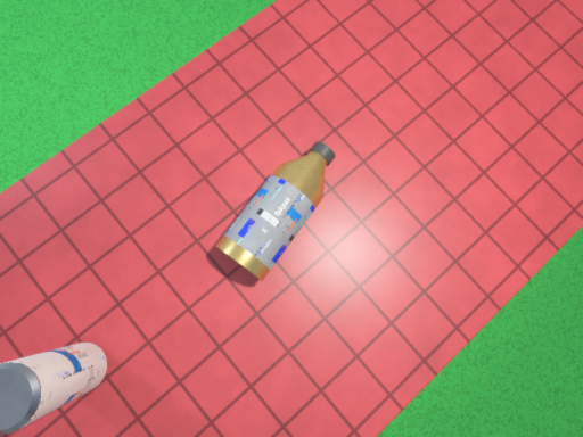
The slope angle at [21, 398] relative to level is 0 deg.
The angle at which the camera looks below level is 78 deg.
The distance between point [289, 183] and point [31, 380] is 286 millimeters.
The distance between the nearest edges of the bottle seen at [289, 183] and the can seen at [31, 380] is 170 millimeters.
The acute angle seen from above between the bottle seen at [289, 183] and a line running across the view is 54 deg.
